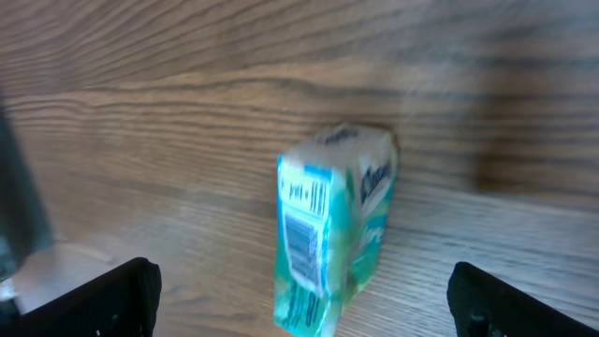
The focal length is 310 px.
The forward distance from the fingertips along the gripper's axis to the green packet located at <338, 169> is 1.0 centimeters.
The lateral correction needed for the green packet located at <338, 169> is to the right.
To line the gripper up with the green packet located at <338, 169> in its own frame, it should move 1.2 centimeters to the right and 3.3 centimeters up.
